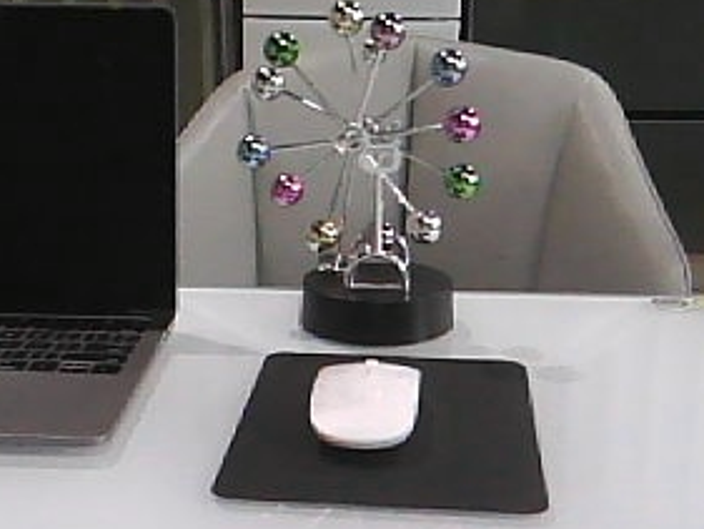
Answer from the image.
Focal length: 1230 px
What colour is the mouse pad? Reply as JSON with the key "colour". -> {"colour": "black"}
Looking at this photo, what's the depth of point 615,422? No need to be exact. Write numbers in words. -> seventy centimetres
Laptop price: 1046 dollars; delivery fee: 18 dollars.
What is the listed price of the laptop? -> 1046 dollars
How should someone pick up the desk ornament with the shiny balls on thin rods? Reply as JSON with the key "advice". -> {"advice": "Hold it by its solid base and avoid pulling on the thin rods or balls."}
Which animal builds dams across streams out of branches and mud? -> The beaver
Which one is closer up, point 251,101 or the mouse near 367,404? -> the mouse near 367,404
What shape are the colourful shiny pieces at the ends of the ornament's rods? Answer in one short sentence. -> They are round, like small spheres.
